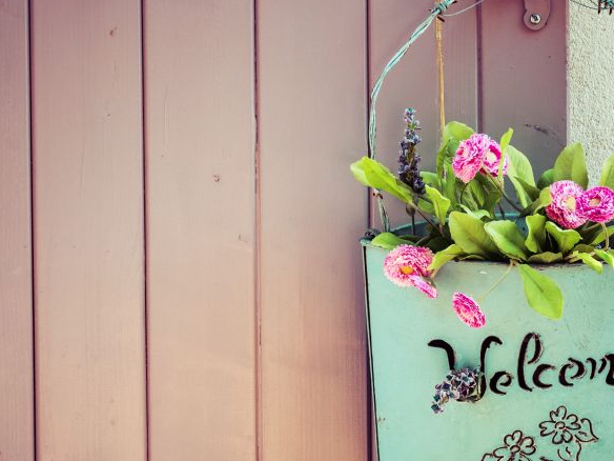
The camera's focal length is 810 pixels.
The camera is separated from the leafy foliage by 21 in.
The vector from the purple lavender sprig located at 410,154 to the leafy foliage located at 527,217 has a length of 4 in.
